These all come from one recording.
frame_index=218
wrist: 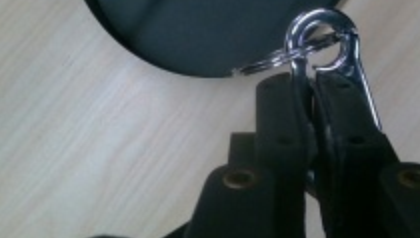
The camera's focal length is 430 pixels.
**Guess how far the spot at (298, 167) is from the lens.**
3.2 inches.

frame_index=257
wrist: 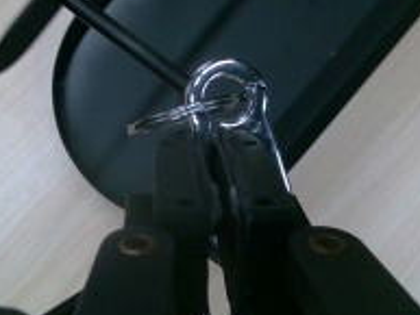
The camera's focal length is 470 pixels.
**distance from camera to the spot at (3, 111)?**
10.9 inches.

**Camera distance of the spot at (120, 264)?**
2.7 inches.

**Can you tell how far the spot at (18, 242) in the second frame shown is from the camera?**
11.1 inches.

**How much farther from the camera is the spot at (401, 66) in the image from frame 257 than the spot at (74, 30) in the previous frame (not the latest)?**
2.4 inches.

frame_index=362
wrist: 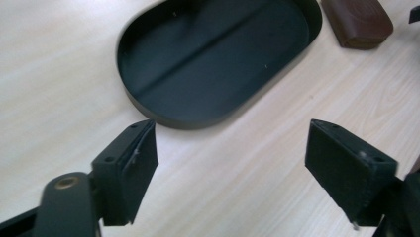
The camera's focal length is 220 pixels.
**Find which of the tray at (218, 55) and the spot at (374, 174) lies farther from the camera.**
The tray at (218, 55).

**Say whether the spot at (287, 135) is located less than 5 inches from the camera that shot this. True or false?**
False.

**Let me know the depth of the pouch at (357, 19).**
12.3 inches.

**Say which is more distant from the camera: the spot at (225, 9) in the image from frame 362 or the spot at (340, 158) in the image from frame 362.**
The spot at (225, 9) in the image from frame 362.

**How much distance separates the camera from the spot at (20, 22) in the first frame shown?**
10.4 inches.

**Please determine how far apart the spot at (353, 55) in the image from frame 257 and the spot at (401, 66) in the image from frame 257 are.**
1.3 inches.

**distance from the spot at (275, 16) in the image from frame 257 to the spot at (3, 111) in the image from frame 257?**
7.2 inches.

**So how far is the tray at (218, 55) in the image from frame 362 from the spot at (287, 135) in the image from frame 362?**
5.2 inches.

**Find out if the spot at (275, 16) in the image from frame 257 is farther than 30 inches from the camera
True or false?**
False.

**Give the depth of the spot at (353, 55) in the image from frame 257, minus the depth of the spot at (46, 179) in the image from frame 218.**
1.7 inches.

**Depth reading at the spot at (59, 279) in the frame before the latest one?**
11.4 inches.

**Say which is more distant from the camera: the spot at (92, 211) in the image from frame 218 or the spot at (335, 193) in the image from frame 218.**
The spot at (92, 211) in the image from frame 218.

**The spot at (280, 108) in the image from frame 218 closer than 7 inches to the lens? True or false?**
True.

